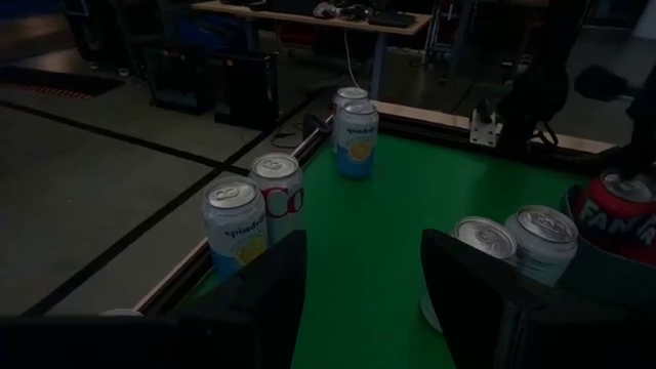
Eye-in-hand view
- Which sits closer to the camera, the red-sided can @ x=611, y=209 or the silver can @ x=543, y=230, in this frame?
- Going with the silver can.
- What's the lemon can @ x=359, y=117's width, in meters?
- Roughly 0.063 meters.
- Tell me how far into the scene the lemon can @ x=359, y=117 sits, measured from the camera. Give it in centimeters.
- Somewhere near 52.4 centimeters.
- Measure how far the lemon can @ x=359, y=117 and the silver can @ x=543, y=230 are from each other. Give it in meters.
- They're about 0.305 meters apart.
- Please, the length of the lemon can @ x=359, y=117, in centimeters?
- 12.7 centimeters, roughly.
